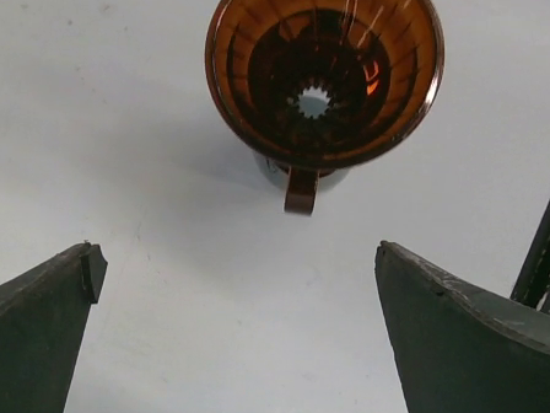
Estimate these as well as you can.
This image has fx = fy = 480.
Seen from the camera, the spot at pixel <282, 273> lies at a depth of 41.3 centimetres.
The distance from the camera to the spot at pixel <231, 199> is 41.8 centimetres.
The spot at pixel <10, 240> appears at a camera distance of 41.9 centimetres.
